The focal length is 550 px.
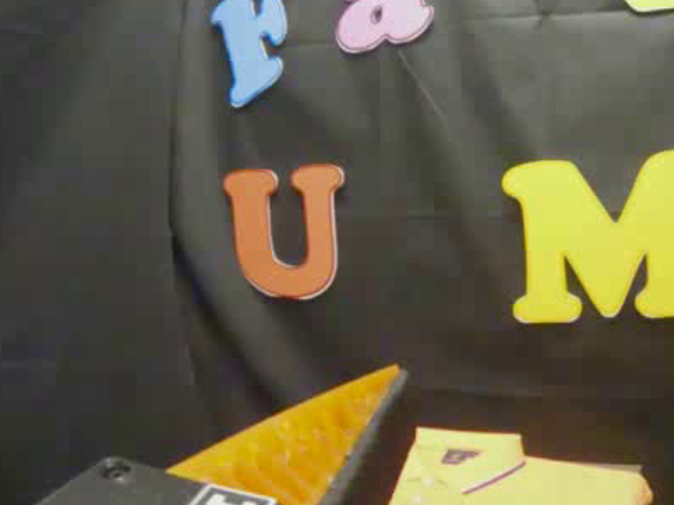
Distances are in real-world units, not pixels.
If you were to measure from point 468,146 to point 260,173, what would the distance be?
1.538 feet

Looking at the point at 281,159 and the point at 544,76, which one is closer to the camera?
the point at 544,76

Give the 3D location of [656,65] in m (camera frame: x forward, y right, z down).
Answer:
(0.668, 0.468, -0.324)

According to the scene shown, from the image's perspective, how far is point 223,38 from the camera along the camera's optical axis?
3.973 feet

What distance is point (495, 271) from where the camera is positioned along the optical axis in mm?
860

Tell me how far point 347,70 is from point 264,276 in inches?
19.98

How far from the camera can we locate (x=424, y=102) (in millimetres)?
903

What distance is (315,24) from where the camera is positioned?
41.51 inches

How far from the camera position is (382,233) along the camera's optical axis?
0.983 meters

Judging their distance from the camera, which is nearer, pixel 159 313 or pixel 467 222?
pixel 467 222

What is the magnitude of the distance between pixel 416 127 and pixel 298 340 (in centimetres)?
56.3

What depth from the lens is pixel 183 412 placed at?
1.215 meters

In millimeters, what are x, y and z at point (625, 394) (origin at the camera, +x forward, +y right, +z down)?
(775, 441, 285)

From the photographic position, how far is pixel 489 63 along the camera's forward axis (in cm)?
82.8

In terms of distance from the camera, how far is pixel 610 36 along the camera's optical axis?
0.706 meters

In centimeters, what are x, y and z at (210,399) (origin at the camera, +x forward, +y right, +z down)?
(127.6, -34.2, 41.1)

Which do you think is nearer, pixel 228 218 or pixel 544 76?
pixel 544 76

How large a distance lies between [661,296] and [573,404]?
27.1 cm

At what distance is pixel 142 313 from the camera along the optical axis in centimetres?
116.8

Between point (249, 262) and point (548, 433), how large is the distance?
2.323 feet

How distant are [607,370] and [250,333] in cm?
73.8
